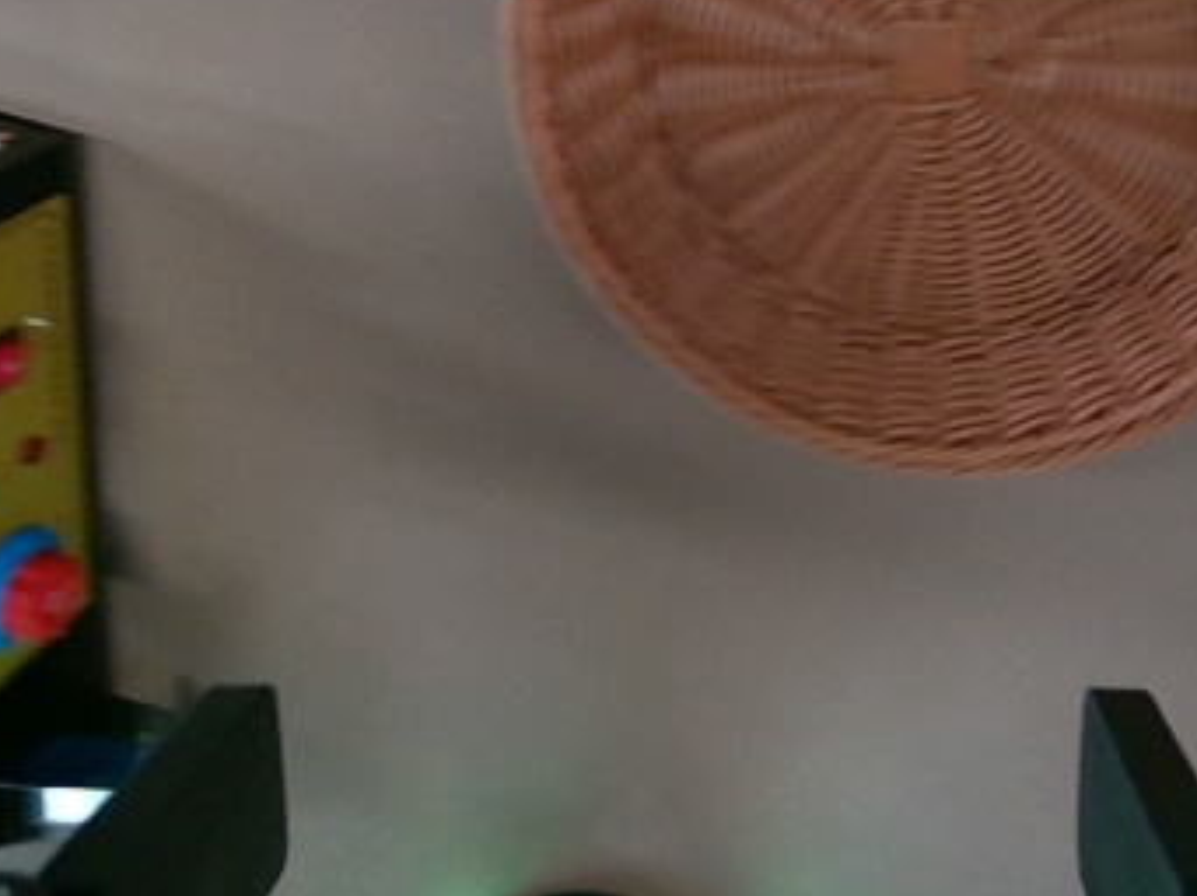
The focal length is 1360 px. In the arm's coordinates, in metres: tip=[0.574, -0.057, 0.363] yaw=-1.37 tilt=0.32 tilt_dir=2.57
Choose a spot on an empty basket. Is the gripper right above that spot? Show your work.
Empty basket: pixel (957, 36)
Where the gripper would land: (974, 47)
Offset right in the image ≈ -0.005 m
Offset up in the image ≈ 0.003 m
Image right, in the arm's axes = (cos(yaw), sin(yaw)) = (cos(-1.37), sin(-1.37)) = (0.199, -0.980)
Image up, in the arm's axes = (-sin(yaw), cos(yaw)) = (0.980, 0.199)
Move = offset right × image right + offset up × image up = -0.005 × (0.199, -0.980) + 0.003 × (0.980, 0.199) = (0.002, 0.005) m
New position = tip + move = (0.574, -0.057) + (0.002, 0.005) = (0.576, -0.052) m
Length of the move = √(0.002² + 0.005²) = 0.005 m
Lined up (within 0.02 m)? 0.005 < 0.02, so yes
